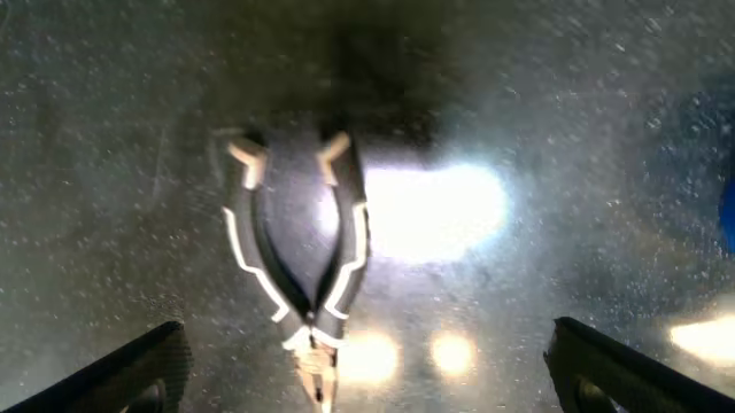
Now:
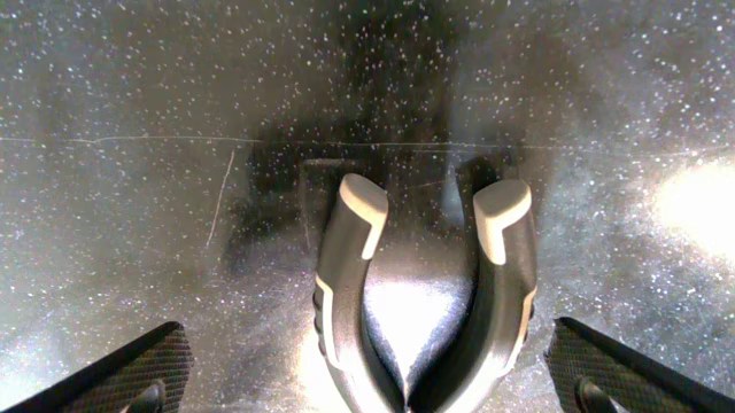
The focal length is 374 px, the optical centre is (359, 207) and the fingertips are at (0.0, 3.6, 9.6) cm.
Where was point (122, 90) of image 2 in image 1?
[88, 94]
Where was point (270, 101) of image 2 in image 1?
[183, 95]
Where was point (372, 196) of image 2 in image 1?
[250, 148]
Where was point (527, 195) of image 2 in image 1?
[345, 139]
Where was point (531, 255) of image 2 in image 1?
[354, 178]
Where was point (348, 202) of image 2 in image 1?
[234, 154]
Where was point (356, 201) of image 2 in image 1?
[240, 152]
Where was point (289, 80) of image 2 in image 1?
[193, 80]
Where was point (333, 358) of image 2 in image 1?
[243, 263]
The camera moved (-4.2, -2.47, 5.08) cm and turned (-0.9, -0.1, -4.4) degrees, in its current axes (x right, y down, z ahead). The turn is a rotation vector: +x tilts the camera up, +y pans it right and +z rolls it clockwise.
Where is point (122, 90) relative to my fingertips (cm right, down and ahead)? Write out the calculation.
Same point in image 1: (88, 94)
Lens distortion: small
Without the rotation = (88, 94) rotated by (0.9, 0.1, 4.4) degrees = (97, 67)
Shift in x = 97 - 122 = -25 px
Pixels from centre = 97 - 359 = -262 px
Depth = (focal length × move right - pixels from centre × move ahead) / shift = (374 × (-4.2) - (-262) × 5.08) / (-25) = (-1570.8 - (-1330.96)) / (-25) = -239.84 / (-25) = 9.6 cm
Right of the camera ≈ -6.2 cm
Down from the camera ≈ -3.1 cm
Offset = (right, down, depth) - fingertips = (-6.2, -3.1, 9.6) - (0.0, 3.6, 9.6) = (-6.2, -6.7, 0.0) cm
Would closing now pinch that exact spot? no
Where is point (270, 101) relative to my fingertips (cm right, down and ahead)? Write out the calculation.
Same point in image 1: (183, 95)
Lens distortion: small
Without the rotation = (183, 95) rotated by (0.9, 0.1, 4.4) degrees = (192, 75)
Shift in x = 192 - 270 = -78 px
Pixels from centre = 192 - 359 = -167 px
Depth = (focal length × move right - pixels from centre × move ahead) / shift = (374 × (-4.2) - (-167) × 5.08) / (-78) = (-1570.8 - (-848.36)) / (-78) = -722.44 / (-78) = 9.3 cm
Right of the camera = (x - centre x) × depth / focal length = (270 - 359) × 9.3 / 374 = -2.2 cm
Down from the camera = (y - centre y) × depth / focal length = (101 - 207) × 9.3 / 374 = -2.6 cm
Offset = (right, down, depth) - fingertips = (-2.2, -2.6, 9.3) - (0.0, 3.6, 9.6) = (-2.2, -6.2, -0.3) cm
Would closing now pinch that exact spot? no
